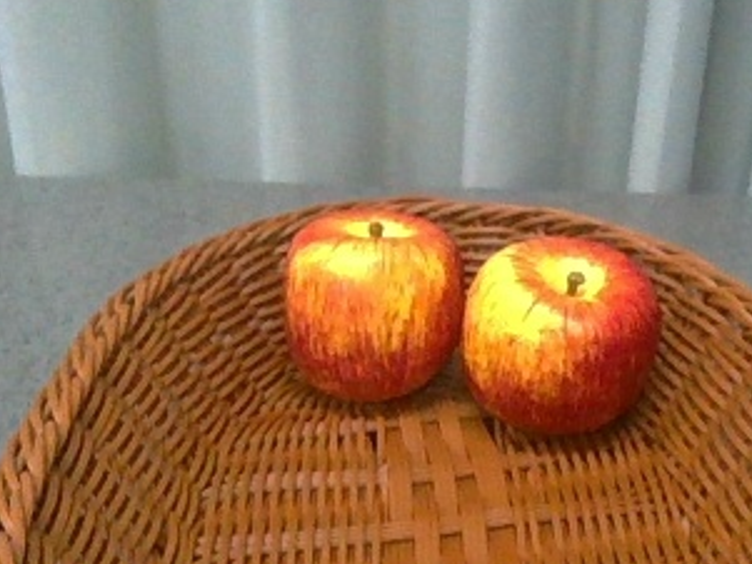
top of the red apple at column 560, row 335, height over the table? 3.1 inches
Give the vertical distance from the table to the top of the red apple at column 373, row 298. 3.3 inches
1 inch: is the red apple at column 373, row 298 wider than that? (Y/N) Y
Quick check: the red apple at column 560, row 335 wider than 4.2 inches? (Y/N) N
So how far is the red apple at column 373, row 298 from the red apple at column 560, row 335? 2.7 inches
